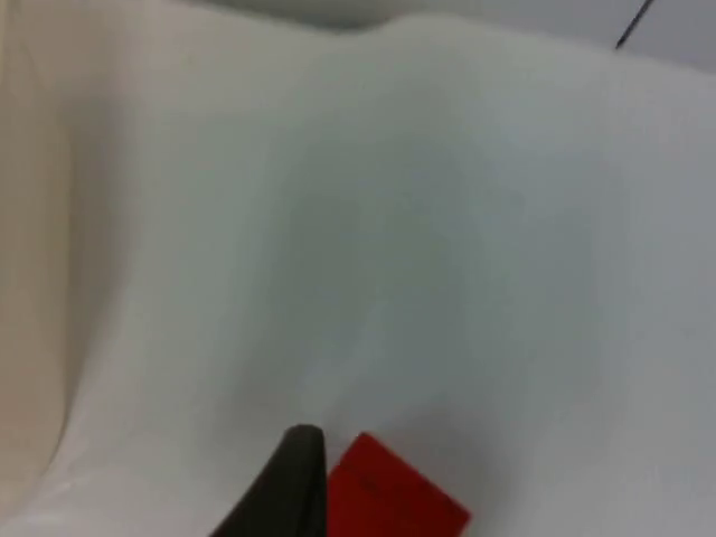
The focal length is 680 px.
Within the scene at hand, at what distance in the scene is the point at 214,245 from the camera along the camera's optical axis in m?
0.33

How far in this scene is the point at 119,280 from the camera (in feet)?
1.05

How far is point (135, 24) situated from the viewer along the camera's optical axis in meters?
0.37

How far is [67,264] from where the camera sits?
0.32m

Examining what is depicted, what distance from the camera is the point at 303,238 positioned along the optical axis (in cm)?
33.4

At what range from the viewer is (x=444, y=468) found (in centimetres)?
29.9

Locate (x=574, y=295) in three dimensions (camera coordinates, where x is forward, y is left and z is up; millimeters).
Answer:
(335, -107, -4)

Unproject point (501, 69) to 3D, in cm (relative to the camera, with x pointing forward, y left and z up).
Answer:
(38.4, -8.1, 12.2)

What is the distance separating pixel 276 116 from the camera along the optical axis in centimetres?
35.9

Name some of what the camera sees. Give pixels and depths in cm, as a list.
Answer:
- box (29, 280): 29.5 cm
- red block (394, 500): 24.7 cm

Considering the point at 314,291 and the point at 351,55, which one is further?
the point at 351,55

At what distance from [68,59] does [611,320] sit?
307 millimetres

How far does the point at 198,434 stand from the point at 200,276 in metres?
0.07

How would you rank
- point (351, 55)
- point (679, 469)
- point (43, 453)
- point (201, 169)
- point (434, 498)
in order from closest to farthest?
point (434, 498) < point (43, 453) < point (679, 469) < point (201, 169) < point (351, 55)

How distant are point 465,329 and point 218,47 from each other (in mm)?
203

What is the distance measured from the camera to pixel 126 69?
0.36 meters

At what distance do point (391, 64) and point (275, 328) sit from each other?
166 millimetres

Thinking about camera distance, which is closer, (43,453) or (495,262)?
(43,453)
